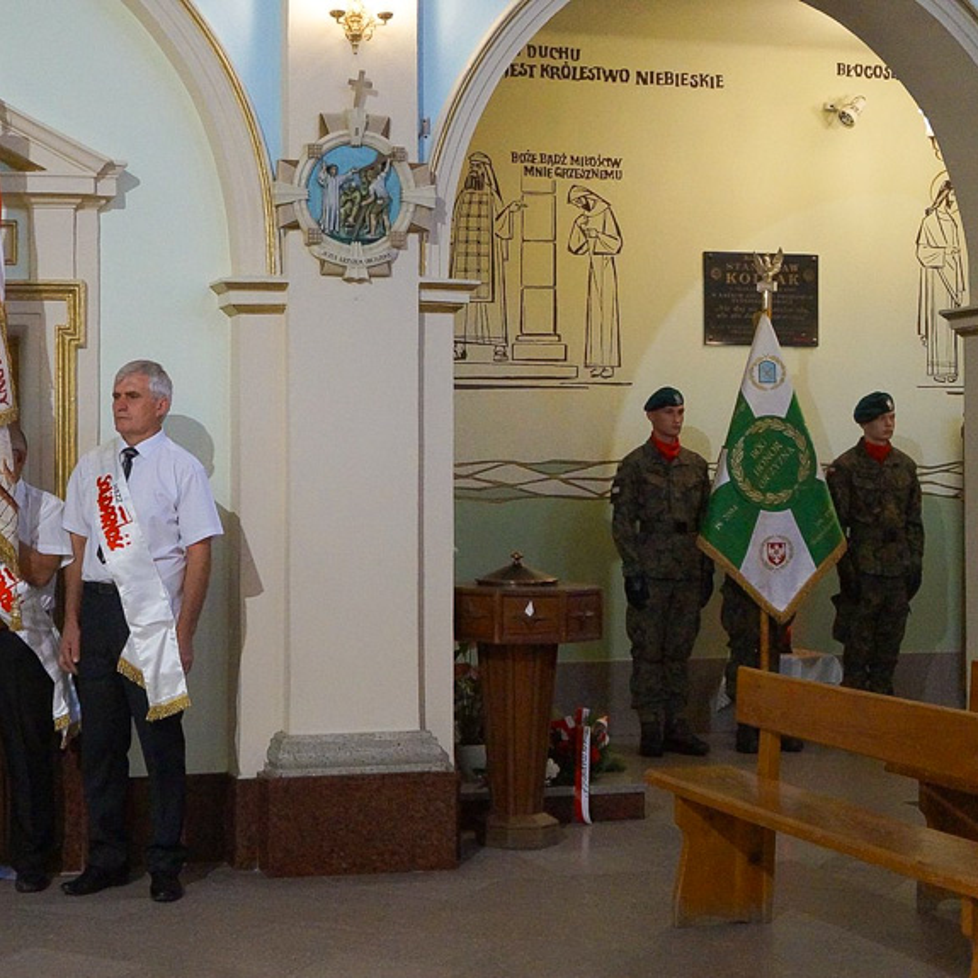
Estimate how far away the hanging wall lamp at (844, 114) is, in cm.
904.7
